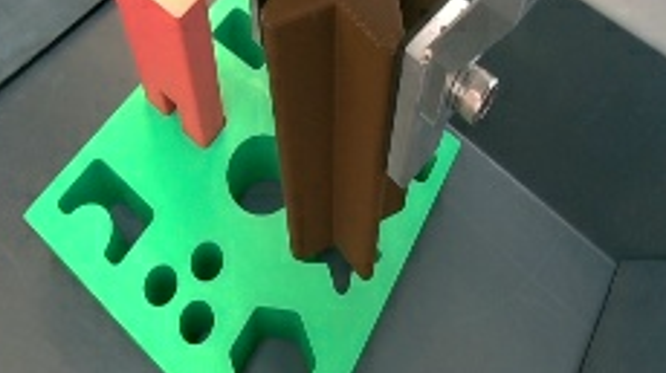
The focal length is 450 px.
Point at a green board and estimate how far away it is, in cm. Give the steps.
Pixel: (218, 322)
Edge pixels: (125, 101), (372, 323)
Span in the image = sqrt((372 - 125)^2 + (323 - 101)^2) = 332 px
Real span ≈ 22.6 cm
Depth = focal length * real span / span in the image = 450 * 22.6 / 332 = 30.6 cm
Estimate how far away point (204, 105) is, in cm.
31.2
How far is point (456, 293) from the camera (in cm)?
35.7
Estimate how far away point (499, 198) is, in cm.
39.4
